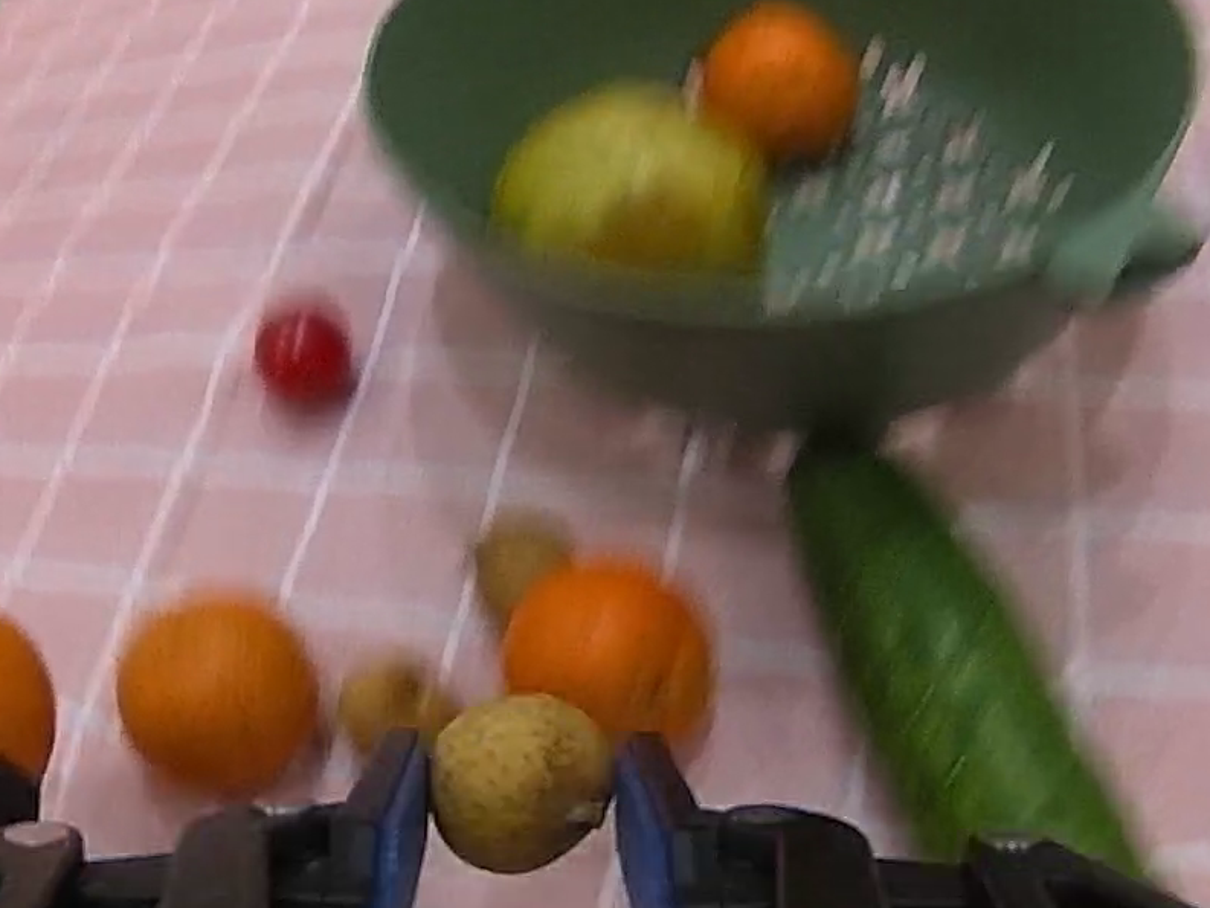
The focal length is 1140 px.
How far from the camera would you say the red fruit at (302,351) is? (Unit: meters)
approx. 0.298 m
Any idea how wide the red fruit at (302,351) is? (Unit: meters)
approx. 0.027 m
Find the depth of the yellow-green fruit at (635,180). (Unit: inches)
approx. 9.9 in
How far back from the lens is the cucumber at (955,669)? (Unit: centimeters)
approx. 19.5 cm
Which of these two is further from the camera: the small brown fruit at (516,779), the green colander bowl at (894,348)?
the green colander bowl
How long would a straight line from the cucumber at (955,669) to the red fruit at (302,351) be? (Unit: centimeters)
approx. 18.5 cm
